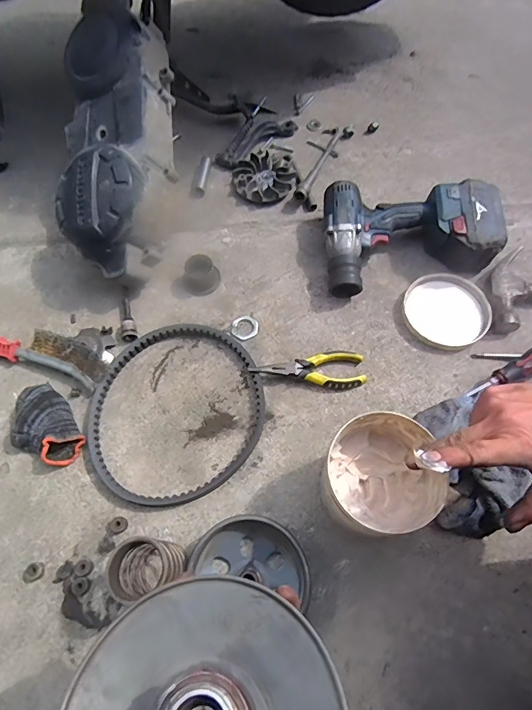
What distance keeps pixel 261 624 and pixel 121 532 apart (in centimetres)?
32.0

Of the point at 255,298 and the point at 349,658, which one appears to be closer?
the point at 349,658

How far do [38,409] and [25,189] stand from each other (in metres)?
0.424

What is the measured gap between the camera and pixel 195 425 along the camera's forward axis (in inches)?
22.53

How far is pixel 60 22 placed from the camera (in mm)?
960

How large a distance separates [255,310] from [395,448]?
284 mm

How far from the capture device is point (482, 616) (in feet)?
1.551

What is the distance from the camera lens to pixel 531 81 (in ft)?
2.801

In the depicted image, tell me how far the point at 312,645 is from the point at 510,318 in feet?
1.696

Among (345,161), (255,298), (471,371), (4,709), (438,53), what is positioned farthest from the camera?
(438,53)

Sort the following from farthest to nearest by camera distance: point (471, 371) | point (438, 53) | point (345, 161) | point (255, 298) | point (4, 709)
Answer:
point (438, 53) → point (345, 161) → point (255, 298) → point (471, 371) → point (4, 709)

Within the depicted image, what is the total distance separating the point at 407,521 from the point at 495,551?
0.136 meters

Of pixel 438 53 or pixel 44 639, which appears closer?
pixel 44 639

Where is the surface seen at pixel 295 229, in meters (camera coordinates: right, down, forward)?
(0.049, -0.206, 0.706)

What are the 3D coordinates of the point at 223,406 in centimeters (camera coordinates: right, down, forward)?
(-5.8, 7.0, 58.4)

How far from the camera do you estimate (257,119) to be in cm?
79.2

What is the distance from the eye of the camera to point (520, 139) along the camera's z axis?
774mm

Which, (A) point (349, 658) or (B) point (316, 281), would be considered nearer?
(A) point (349, 658)

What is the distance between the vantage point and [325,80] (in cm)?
86.0

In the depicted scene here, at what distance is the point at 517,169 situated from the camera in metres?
0.738

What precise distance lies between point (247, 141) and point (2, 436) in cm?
61.5

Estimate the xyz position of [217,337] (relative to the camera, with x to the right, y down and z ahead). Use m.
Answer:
(-0.069, -0.025, 0.611)

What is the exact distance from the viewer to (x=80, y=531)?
1.687 ft
